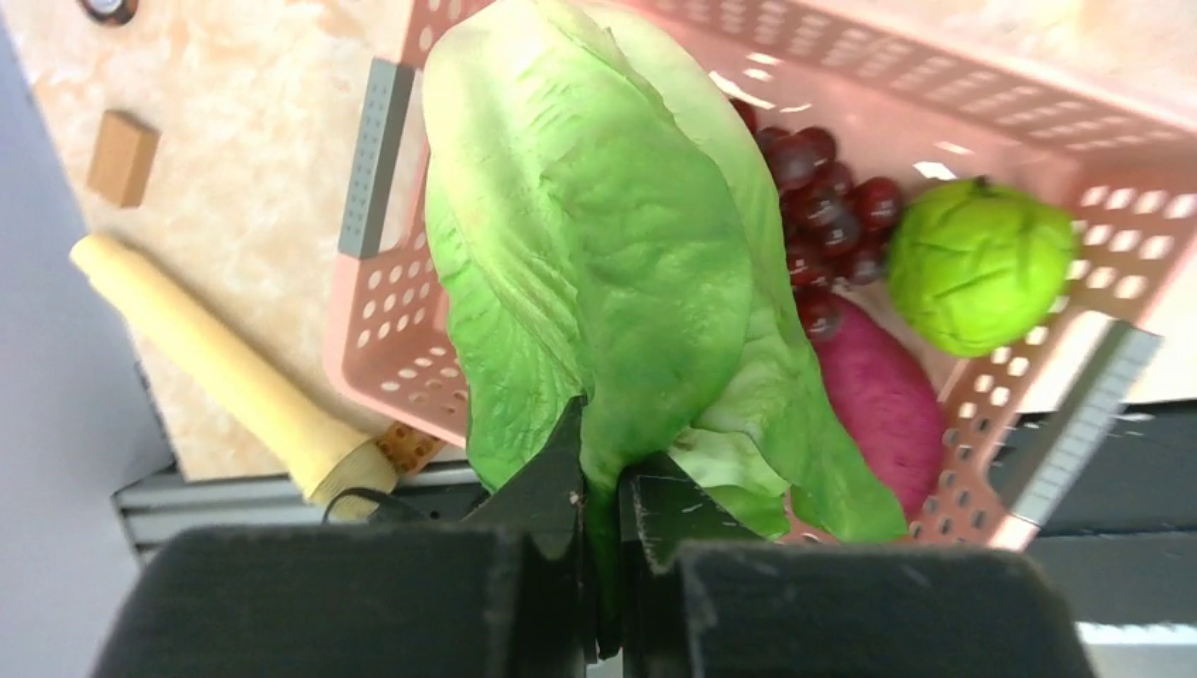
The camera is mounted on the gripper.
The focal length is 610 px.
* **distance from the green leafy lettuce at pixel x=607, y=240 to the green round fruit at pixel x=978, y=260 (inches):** 7.0
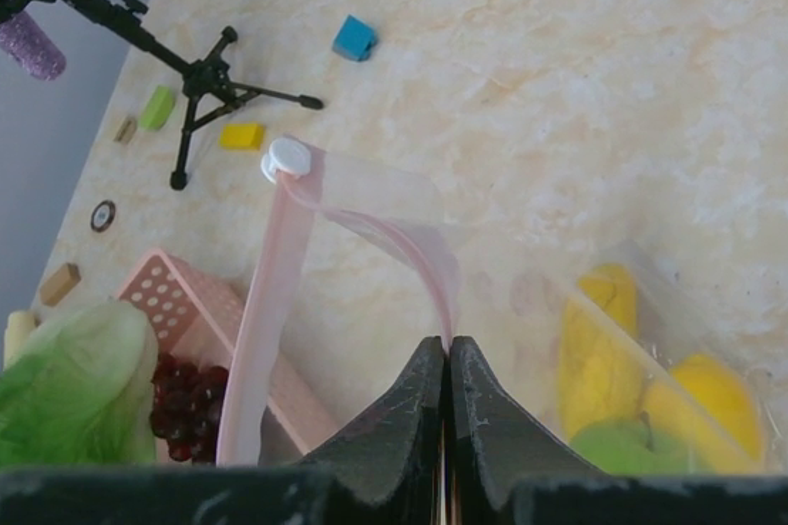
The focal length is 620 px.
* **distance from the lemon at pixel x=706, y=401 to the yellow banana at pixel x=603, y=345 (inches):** 2.9
